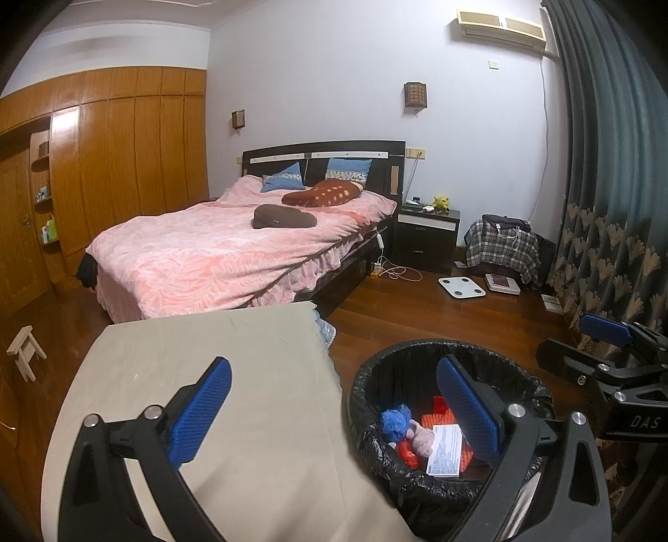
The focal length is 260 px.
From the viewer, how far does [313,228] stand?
1.227 m

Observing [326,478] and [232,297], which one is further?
[232,297]

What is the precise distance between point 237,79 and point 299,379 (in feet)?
11.762

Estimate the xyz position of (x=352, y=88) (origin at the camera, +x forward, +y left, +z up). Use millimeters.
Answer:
(1886, -180, 1847)

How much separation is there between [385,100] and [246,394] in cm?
240.6

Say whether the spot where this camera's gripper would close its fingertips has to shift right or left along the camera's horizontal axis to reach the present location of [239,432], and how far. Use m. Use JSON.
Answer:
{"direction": "left", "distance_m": 0.133}

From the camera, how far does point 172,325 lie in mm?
510

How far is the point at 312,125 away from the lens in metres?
2.233

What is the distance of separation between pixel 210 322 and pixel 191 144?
11.264 feet

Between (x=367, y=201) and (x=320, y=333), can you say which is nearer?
(x=320, y=333)

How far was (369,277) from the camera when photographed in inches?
73.02

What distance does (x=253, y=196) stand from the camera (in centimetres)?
218.2

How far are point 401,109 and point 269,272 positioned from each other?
191.3 cm

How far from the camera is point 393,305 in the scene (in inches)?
59.86

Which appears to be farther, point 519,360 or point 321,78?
point 321,78

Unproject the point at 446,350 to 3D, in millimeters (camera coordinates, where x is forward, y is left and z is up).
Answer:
(454, -219, -128)

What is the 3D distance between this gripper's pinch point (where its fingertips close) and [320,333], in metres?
0.406

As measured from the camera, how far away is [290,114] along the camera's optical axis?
2276mm

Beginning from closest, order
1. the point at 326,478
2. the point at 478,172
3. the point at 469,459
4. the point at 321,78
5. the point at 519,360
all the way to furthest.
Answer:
the point at 326,478, the point at 469,459, the point at 519,360, the point at 478,172, the point at 321,78

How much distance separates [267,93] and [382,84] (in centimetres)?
135.3

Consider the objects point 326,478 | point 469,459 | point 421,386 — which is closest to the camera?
point 326,478

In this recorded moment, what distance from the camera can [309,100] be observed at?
83.36 inches

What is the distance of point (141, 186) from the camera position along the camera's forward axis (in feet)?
7.565

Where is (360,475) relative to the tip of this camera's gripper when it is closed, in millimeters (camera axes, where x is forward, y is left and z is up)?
(114, -32, -196)

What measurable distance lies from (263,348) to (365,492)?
1.050ft

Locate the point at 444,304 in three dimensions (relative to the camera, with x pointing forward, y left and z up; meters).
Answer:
(1.501, -0.691, -0.129)

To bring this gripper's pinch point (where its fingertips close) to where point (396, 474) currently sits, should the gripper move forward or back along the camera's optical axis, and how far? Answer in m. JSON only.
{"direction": "forward", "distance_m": 0.082}
